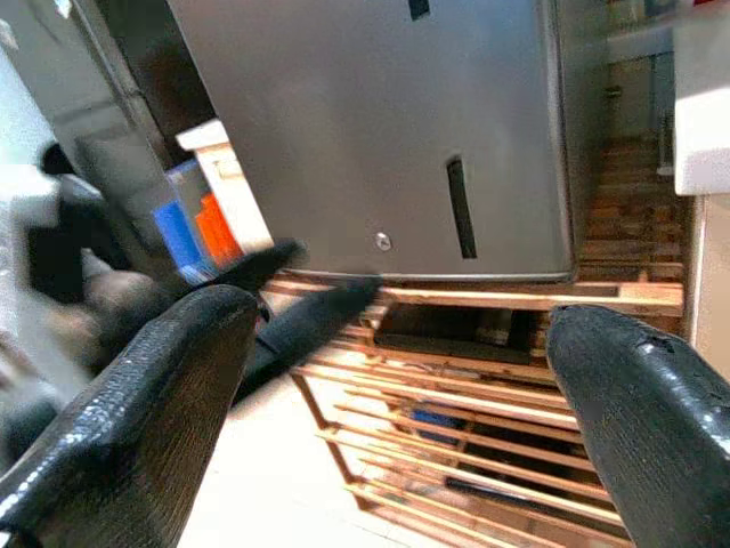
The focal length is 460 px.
Does the gap between the lens and the spot at pixel column 441, row 47 exceed 25 in?
1. Yes
2. No
2
How much further from the camera does the spot at pixel column 391, row 367 appear to be than the spot at pixel column 670, row 456?
1. 29 in
2. 45 in
1
The spot at pixel column 419, row 274 closer than the spot at pixel column 722, row 285?
1. Yes
2. No
2
what is distance between the spot at pixel column 722, row 285 and the spot at pixel column 391, row 367
1. 37 in
2. 22 in
2
